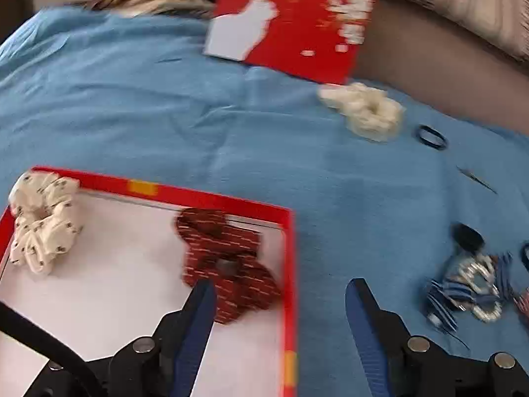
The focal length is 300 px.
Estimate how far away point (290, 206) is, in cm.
29.8
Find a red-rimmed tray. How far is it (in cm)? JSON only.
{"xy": [126, 256], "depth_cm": 22.7}
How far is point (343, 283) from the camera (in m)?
0.265
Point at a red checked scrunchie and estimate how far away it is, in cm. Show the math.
Location: (223, 251)
Edge pixels: (203, 209), (242, 313)
Size in the image = sqrt((242 - 203)^2 + (313 - 209)^2) = 111 px
Physical size: about 8.5 cm
Depth = focal length * physical size / size in the image = 300 * 8.5 / 111 = 23.0 cm
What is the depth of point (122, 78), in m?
0.363
